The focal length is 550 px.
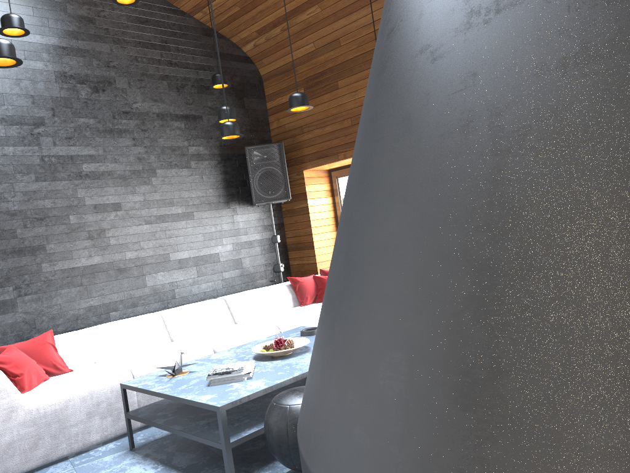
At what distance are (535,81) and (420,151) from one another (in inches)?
5.4

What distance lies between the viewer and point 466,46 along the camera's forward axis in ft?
1.87

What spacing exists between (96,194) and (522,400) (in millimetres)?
5549

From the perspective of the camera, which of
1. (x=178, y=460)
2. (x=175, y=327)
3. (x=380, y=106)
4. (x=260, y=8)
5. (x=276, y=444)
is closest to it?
(x=380, y=106)

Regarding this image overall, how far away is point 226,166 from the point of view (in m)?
6.57

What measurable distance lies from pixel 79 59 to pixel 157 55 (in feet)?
2.91

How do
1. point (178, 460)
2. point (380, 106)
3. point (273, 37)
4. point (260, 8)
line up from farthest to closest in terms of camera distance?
point (273, 37) → point (260, 8) → point (178, 460) → point (380, 106)

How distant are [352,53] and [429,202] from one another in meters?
5.78

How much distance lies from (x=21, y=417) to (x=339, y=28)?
189 inches

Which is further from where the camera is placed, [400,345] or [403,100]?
[403,100]

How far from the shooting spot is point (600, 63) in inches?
18.4

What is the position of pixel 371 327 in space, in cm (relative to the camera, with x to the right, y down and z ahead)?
(6, 10, 61)

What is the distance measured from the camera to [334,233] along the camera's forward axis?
7.05 m

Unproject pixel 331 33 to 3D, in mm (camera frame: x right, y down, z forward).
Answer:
(183, -2261, 6120)

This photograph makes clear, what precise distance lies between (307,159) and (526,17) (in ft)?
20.4

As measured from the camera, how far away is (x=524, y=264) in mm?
467

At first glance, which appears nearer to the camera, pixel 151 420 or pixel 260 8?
pixel 151 420

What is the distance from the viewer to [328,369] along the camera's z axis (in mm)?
693

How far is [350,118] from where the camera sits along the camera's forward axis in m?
6.13

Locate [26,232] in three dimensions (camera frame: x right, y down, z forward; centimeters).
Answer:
(-263, -3, 496)

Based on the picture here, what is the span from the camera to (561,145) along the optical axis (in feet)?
1.54

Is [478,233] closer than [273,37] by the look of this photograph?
Yes

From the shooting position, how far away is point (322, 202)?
22.8 feet
